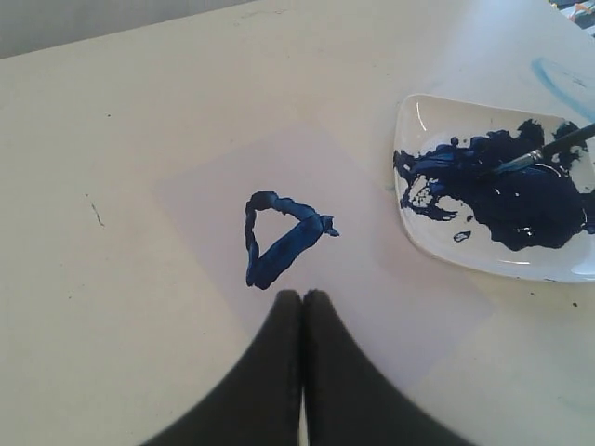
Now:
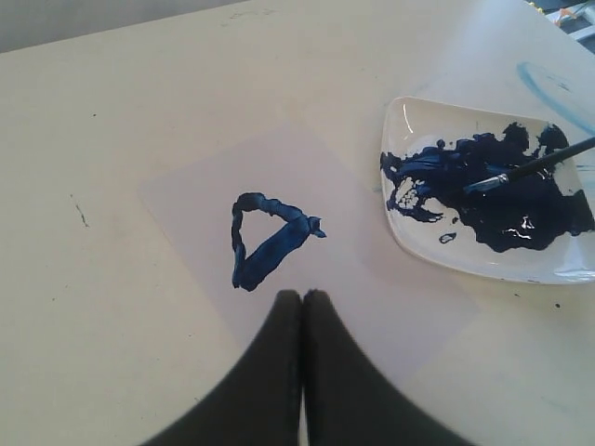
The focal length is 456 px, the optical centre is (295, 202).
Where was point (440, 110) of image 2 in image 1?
[453, 107]
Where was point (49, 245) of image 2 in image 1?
[66, 244]
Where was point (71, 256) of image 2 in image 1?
[87, 255]
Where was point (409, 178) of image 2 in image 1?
[423, 176]
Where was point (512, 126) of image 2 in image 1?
[527, 123]
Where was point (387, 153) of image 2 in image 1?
[400, 151]
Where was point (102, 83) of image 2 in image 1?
[116, 83]
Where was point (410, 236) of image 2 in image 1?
[424, 234]
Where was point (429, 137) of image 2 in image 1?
[443, 135]
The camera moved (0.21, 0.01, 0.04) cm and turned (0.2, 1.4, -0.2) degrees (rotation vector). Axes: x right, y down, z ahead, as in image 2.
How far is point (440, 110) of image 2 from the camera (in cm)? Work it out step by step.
In image 1: (453, 107)
Lens distortion: small
Without the rotation = (453, 107) rotated by (-0.2, -1.4, 0.2) degrees = (441, 110)
Disparity in x = 441 - 440 = 1 px, too small to triangulate
Estimated depth ~ 57.5 cm
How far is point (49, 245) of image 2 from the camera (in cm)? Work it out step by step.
In image 1: (66, 244)
Lens distortion: small
Without the rotation = (66, 244) rotated by (-0.2, -1.4, 0.2) degrees = (52, 245)
Disparity in x = 52 - 49 = 3 px, too small to triangulate
Estimated depth ~ 41.8 cm
